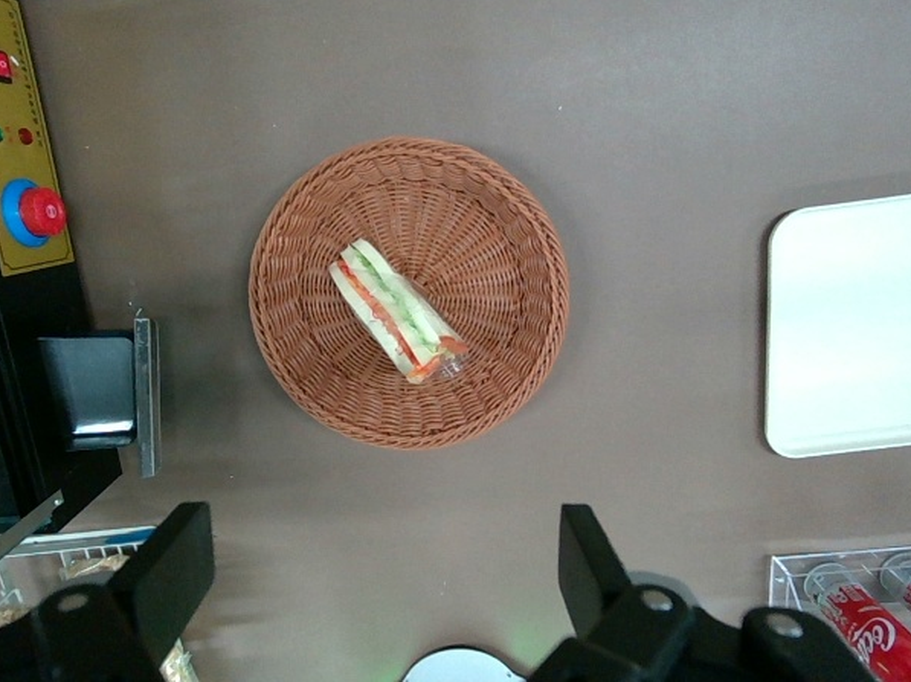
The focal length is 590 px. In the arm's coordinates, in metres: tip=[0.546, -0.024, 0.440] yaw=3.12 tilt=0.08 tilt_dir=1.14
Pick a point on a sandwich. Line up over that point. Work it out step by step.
Sandwich: pixel (399, 310)
Spot straight below the gripper: (433, 272)
Offset right in the image ≈ -0.028 m
Offset up in the image ≈ -0.021 m
Image right, in the arm's axes = (cos(yaw), sin(yaw)) = (cos(3.12), sin(3.12)) = (-1.000, 0.022)
Image up, in the arm's axes = (-sin(yaw), cos(yaw)) = (-0.022, -1.000)
Move = offset right × image right + offset up × image up = -0.028 × (-1.000, 0.022) + (-0.021) × (-0.022, -1.000) = (0.028, 0.020) m
Goal = tip + move = (0.546, -0.024) + (0.028, 0.020) = (0.574, -0.004) m
Length of the move = √(0.028² + 0.020²) = 0.034 m
Lined up already (within 0.02 m)? 0.034 ≥ 0.02, so no
